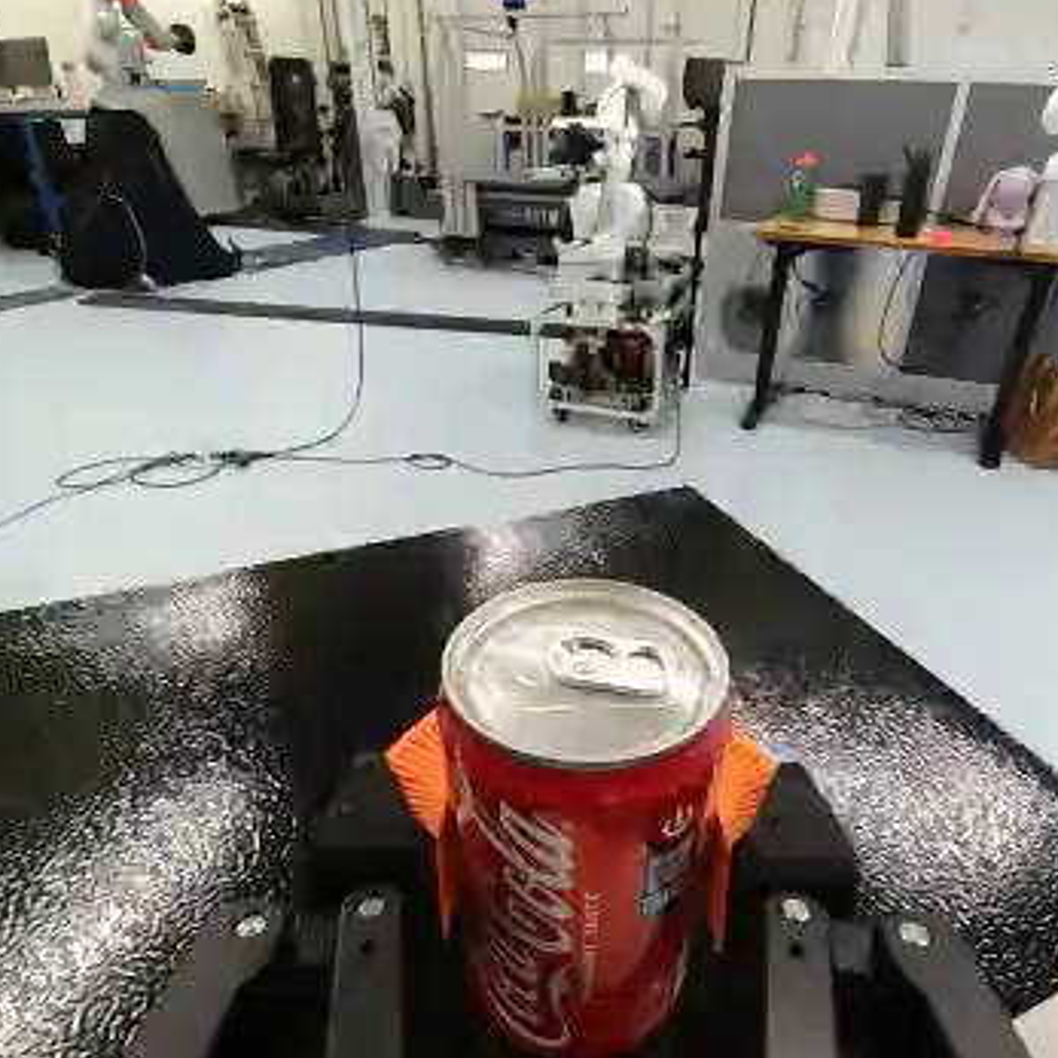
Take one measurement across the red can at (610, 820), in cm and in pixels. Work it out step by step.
True size ~ 4.8 cm
Opposite edges: (455, 820), (699, 820)
Size in pixels = 699 - 455 = 244 px
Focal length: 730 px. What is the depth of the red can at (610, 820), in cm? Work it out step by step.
Distance from the camera = focal length * true size / size in pixels = 730 * 4.8 / 244 = 14.4 cm
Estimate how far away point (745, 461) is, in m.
2.64
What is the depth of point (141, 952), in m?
0.23
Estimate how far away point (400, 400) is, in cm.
304.0
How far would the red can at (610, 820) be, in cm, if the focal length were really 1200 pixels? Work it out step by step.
Distance from the camera = focal length * true size / size in pixels = 1200 * 4.8 / 244 = 23.6 cm
